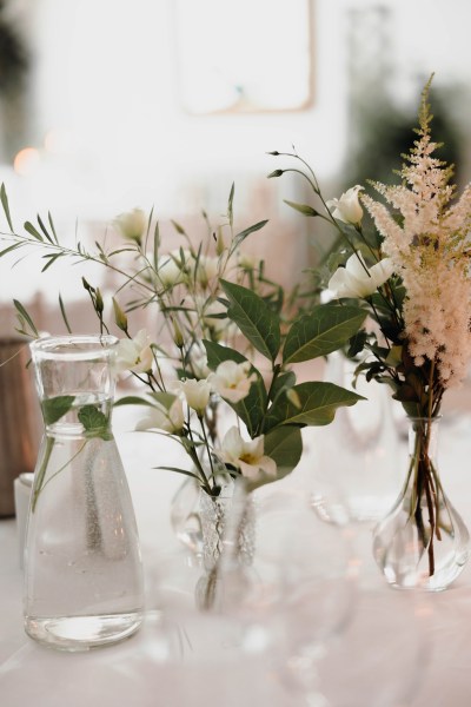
Prompt: What's the minimum gripper opening that fits around the green leaf at (311, 405) in metres? Answer in a sentence.
Response: It's about 0.04 meters across.

Prompt: open gripper how much for the glass carafe in metres? Tell me briefly.
Response: roughly 0.08 meters

Prompt: In the real world which is larger: the glass carafe or the white flower at (359, 277)? Answer in a sentence.
Response: It's the glass carafe.

Prompt: please estimate depth for the vase neck at (423, 436)
Measure in metres. Tell me briefly.
Response: 1.25 meters from the camera.

Prompt: how big is the green leaf at (311, 405) lengthwise
Measure in metres. Tell me briefly.
Response: Roughly 0.08 meters at its longest.

